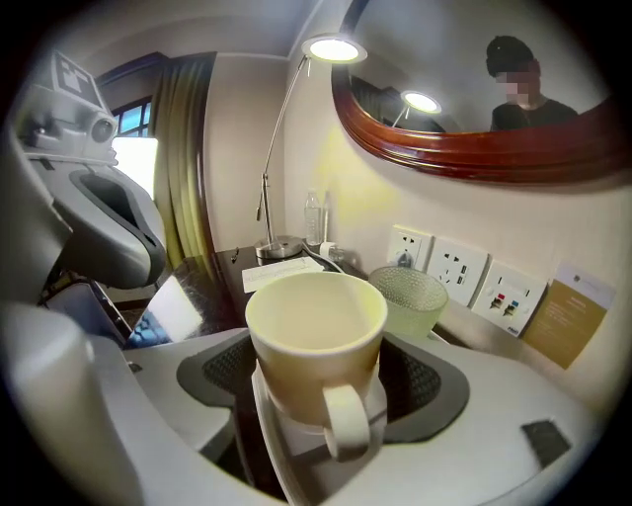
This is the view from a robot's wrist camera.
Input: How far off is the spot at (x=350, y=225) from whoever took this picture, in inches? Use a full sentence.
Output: The spot at (x=350, y=225) appears at a camera distance of 17.4 inches.
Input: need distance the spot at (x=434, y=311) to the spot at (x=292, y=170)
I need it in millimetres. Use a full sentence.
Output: distance from the spot at (x=434, y=311) to the spot at (x=292, y=170) is roughly 1008 millimetres
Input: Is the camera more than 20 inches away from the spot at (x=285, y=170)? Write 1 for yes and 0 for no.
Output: 1
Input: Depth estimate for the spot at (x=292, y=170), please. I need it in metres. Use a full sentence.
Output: The distance from the camera to the spot at (x=292, y=170) is 0.870 metres.
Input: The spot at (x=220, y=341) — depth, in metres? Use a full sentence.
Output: Along the camera's viewing axis, the spot at (x=220, y=341) is 0.057 metres out.
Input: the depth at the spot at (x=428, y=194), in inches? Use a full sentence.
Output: From the lens, the spot at (x=428, y=194) is about 8.4 inches away.
